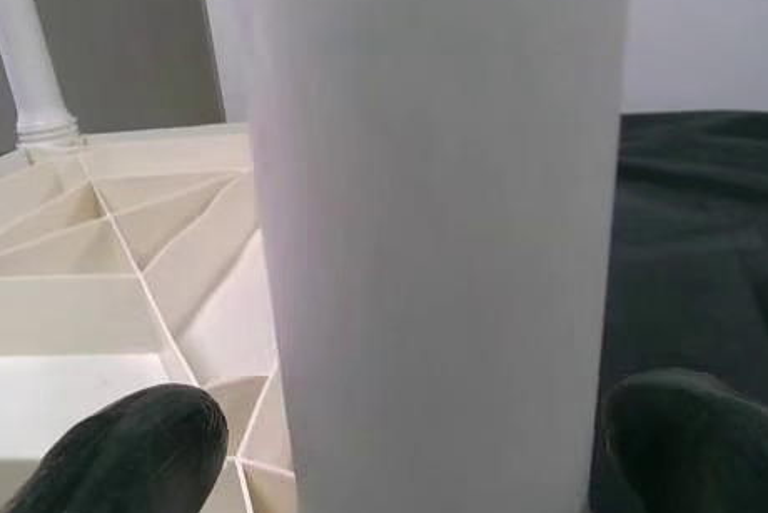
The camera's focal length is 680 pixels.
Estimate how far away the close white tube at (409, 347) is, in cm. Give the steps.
Physical size ~ 3.3 cm
Edges: (279, 347), (598, 347)
Size in pixels = 598 - 279 = 319 px
Distance from the camera = focal length * physical size / size in pixels = 680 * 3.3 / 319 = 7.0 cm
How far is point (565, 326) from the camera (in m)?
0.063
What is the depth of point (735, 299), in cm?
26.0
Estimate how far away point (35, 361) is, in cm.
24.9
